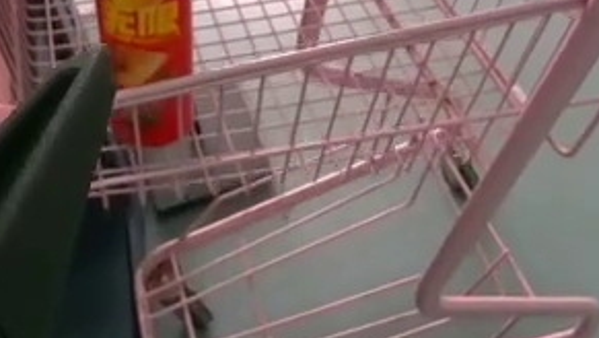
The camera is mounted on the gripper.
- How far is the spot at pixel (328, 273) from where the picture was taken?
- 112.6 centimetres
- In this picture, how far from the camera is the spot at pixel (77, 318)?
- 98.4 centimetres
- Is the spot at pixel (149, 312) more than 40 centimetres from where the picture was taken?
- Yes
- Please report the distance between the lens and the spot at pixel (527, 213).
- 118.1 centimetres
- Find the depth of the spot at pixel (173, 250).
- 105.2 centimetres
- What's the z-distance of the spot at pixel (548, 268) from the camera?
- 112.7 centimetres
